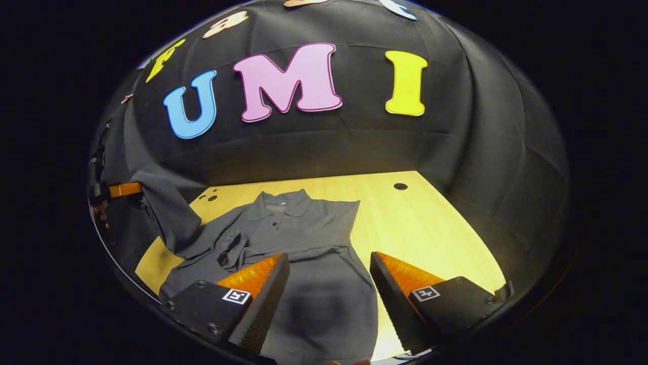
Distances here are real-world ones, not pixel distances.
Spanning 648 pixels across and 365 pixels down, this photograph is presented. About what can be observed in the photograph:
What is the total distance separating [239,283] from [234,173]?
727mm

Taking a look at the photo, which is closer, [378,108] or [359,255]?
[359,255]

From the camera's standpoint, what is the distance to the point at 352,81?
422 mm

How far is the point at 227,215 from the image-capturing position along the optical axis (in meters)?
0.514

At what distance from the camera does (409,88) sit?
418mm

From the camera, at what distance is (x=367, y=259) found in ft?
1.039

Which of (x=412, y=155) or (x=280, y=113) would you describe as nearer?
(x=280, y=113)

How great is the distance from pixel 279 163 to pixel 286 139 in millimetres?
133

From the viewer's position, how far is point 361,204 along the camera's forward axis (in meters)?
0.519

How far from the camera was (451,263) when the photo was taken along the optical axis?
9.47 inches

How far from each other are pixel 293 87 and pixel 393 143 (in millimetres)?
443

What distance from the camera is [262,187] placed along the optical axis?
0.707m

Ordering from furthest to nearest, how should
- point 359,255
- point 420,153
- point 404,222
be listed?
point 420,153 → point 404,222 → point 359,255

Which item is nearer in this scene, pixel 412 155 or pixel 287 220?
pixel 287 220

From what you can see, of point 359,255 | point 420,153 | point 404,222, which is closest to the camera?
point 359,255

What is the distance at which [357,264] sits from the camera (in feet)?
0.972

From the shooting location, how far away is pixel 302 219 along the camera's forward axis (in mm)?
476

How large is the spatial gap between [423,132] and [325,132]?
407mm

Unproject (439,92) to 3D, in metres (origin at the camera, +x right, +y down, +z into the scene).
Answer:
(0.445, -0.419, 0.406)

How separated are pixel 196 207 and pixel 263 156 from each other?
0.444m

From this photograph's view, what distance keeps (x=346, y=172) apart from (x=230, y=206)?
0.521 metres

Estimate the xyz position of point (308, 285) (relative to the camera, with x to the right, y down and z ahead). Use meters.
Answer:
(-0.033, 0.217, 0.261)

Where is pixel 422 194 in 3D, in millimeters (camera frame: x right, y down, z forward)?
(357, 33, 516)
